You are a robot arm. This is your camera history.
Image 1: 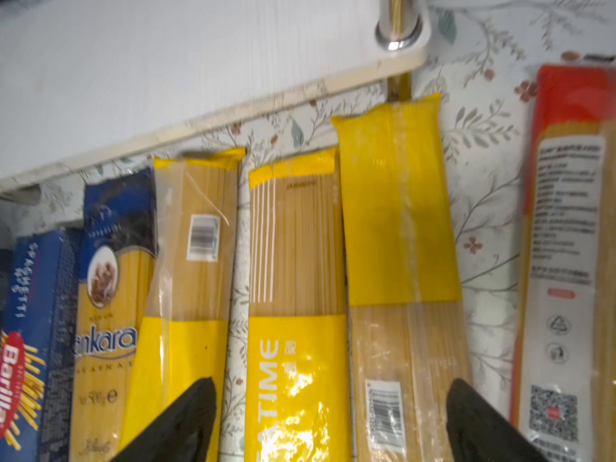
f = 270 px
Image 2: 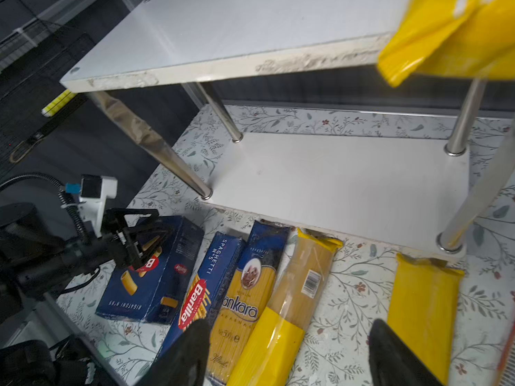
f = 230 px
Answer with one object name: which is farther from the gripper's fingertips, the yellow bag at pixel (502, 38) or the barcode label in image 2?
The barcode label.
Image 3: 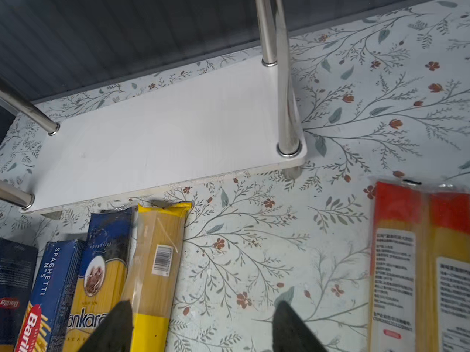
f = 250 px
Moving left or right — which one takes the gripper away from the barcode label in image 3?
Right.
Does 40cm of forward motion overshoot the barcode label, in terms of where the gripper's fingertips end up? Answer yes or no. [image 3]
Yes.
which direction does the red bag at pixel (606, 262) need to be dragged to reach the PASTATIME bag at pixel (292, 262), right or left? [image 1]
Left.
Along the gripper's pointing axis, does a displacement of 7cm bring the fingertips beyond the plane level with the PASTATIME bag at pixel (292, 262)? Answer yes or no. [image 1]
No.
